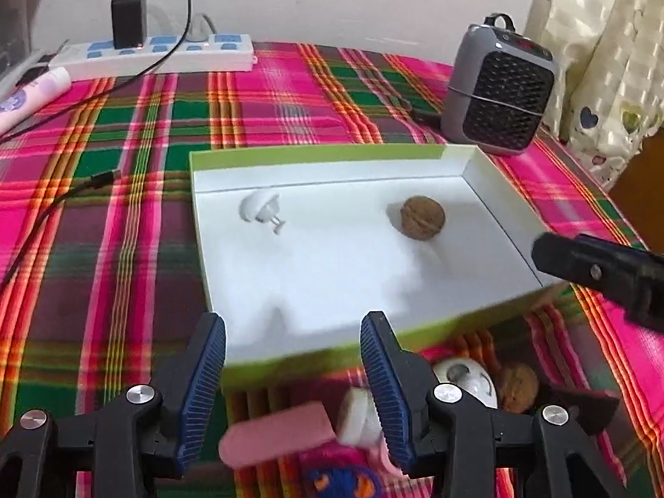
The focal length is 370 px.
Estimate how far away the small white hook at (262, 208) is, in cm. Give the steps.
True size ~ 2.5 cm
Endpoints: (242, 200), (278, 214)
Size in the image = sqrt((278 - 242)**2 + (214 - 200)**2) = 39 px
Distance = focal length * true size / size in the image = 370 * 2.5 / 39 = 23.7 cm
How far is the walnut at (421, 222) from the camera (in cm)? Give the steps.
True size ~ 3.1 cm
Endpoints: (420, 241), (423, 195)
Size in the image = sqrt((423 - 420)**2 + (241 - 195)**2) = 46 px
Distance = focal length * true size / size in the image = 370 * 3.1 / 46 = 24.9 cm
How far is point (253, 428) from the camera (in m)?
0.133
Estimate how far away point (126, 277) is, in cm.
19.9
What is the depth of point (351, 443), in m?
0.139
